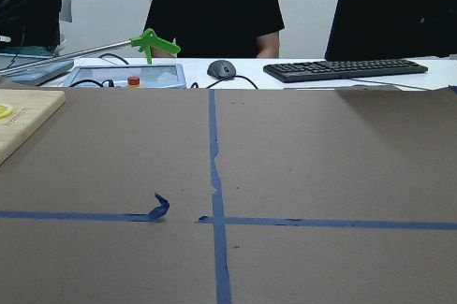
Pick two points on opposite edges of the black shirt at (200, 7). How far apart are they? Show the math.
Real span: about 49.8 cm
Edges: (151, 7), (279, 7)
Apparent span = 279 - 151 = 128 px
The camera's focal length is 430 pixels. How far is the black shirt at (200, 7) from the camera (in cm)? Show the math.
Distance from the camera = focal length * real span / apparent span = 430 * 49.8 / 128 = 167.3 cm
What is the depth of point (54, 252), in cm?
34.1
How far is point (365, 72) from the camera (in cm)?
120.2
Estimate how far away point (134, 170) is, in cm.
46.6
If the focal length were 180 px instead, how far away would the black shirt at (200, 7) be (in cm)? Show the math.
Distance from the camera = focal length * real span / apparent span = 180 * 49.8 / 128 = 70.0 cm
